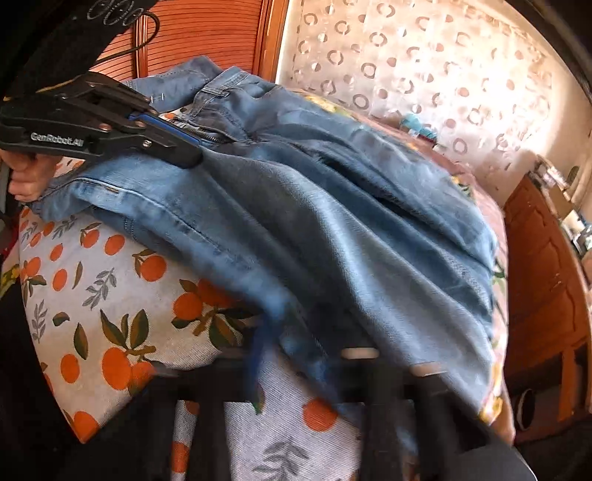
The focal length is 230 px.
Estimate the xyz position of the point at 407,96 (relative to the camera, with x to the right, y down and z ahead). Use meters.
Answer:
(0.961, -1.369, 1.528)

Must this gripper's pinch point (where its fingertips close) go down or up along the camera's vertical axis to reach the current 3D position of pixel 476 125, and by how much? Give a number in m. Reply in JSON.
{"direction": "up", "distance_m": 1.107}

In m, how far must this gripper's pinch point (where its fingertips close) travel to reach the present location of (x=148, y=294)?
0.115

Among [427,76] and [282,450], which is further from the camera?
[427,76]

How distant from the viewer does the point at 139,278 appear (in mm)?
159

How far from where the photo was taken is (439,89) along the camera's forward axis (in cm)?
132.0

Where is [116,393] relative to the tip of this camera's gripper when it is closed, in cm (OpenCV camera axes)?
(-12.1, 5.6, -2.5)

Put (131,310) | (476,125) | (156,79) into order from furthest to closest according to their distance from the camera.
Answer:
(476,125)
(156,79)
(131,310)

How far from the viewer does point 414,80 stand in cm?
138.8

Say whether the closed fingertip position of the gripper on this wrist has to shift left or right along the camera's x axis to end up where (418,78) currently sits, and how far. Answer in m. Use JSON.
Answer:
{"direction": "right", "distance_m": 1.029}

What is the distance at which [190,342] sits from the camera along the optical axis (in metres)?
0.141

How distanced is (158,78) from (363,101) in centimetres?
197.4

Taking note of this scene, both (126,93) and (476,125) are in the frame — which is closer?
(126,93)

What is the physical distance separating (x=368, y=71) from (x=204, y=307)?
89.65 inches

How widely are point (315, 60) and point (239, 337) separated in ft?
8.120

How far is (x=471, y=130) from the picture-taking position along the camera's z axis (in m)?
1.339

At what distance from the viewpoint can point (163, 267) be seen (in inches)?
6.69

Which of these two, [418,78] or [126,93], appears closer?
[126,93]

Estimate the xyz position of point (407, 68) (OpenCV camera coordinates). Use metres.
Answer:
(0.938, -1.571, 1.347)

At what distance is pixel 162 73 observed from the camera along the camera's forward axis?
380 mm

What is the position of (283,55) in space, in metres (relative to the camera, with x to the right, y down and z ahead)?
(-0.122, -2.055, 1.776)

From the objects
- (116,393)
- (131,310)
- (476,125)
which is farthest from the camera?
(476,125)

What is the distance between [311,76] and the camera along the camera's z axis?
1833 mm

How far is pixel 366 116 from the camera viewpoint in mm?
1846

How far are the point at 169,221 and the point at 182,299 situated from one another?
2.28 inches

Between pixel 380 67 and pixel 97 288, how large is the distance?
2.296 meters

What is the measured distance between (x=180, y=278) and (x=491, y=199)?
163.1cm
